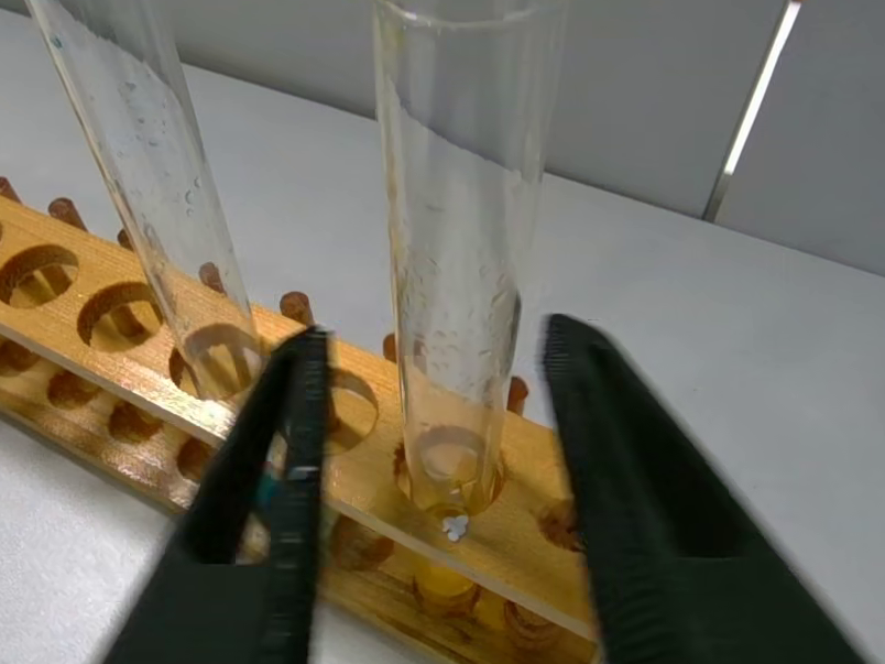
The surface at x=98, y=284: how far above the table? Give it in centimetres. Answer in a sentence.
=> Measured up from the table, the surface at x=98, y=284 is at 8.7 centimetres.
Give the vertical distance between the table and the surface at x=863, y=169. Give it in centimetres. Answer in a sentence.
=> Relative to the table, the height of the surface at x=863, y=169 is 4.2 centimetres.
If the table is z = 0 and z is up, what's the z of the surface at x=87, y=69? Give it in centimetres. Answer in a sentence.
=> Relative to the table, the height of the surface at x=87, y=69 is 16.2 centimetres.
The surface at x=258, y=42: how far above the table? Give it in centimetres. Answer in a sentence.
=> Relative to the table, the height of the surface at x=258, y=42 is 2.2 centimetres.
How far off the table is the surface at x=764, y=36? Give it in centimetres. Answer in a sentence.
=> Relative to the table, the height of the surface at x=764, y=36 is 8.0 centimetres.
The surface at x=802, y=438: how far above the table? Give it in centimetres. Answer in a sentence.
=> The surface at x=802, y=438 is 0.0 centimetres above the table.
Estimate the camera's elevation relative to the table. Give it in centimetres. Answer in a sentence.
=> The lens's height over the table is 21.5 centimetres.
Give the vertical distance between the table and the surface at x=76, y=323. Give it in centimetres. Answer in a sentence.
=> The surface at x=76, y=323 is 8.6 centimetres above the table.
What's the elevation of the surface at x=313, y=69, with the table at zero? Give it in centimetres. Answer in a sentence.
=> Relative to the table, the height of the surface at x=313, y=69 is 1.5 centimetres.
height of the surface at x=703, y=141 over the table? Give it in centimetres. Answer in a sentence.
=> Measured up from the table, the surface at x=703, y=141 is at 3.5 centimetres.
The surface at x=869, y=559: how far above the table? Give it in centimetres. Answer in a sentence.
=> The surface at x=869, y=559 is 0.0 centimetres above the table.
